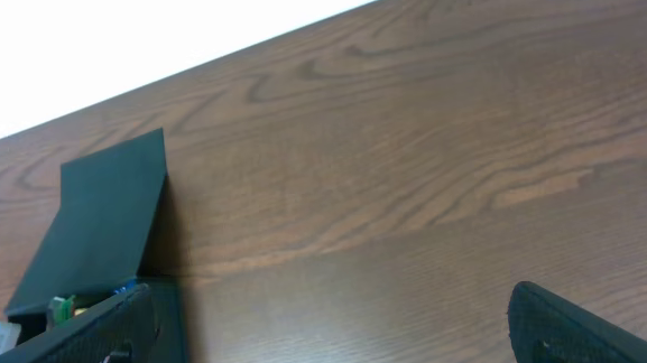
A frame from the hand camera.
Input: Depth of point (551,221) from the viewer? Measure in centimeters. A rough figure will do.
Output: 41 cm
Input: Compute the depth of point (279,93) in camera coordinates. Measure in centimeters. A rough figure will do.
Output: 55 cm
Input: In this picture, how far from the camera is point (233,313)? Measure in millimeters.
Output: 483 mm
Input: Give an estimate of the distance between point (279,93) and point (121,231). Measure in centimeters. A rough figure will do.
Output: 30 cm
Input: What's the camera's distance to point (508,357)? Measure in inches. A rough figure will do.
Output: 15 in
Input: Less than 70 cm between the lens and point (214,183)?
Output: Yes
